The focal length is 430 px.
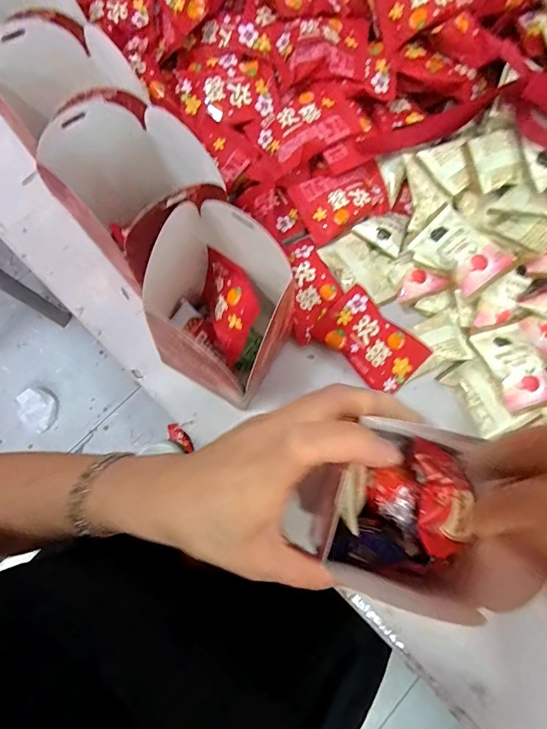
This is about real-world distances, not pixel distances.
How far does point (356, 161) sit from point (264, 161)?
7.4 cm

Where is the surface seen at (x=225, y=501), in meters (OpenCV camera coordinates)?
(-0.024, 0.068, 0.210)

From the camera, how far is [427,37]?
1.073ft

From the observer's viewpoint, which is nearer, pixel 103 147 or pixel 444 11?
pixel 103 147

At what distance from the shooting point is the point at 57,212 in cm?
36.5

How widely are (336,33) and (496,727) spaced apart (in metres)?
0.507

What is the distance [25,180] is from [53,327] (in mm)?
834

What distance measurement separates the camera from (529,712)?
27.8cm

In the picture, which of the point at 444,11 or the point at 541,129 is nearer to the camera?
the point at 541,129

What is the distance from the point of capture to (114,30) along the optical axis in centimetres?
36.0

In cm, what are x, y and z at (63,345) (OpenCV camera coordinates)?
(-54.6, -4.9, 110.9)

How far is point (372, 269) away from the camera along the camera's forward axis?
1.147ft

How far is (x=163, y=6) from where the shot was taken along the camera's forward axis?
0.365 meters

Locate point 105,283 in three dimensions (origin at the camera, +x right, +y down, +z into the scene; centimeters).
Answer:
(-14.1, -6.8, 35.8)

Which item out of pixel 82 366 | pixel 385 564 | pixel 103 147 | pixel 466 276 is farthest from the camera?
pixel 82 366

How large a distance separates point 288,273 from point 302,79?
0.201 meters

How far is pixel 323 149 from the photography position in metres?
0.339

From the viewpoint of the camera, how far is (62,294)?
356 mm

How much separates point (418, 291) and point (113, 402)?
90.7 centimetres

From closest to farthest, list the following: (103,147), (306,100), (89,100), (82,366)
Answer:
(89,100), (103,147), (306,100), (82,366)

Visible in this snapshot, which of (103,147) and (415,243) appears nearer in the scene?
(103,147)

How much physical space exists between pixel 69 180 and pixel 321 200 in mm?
186

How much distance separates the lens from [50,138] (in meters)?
0.252
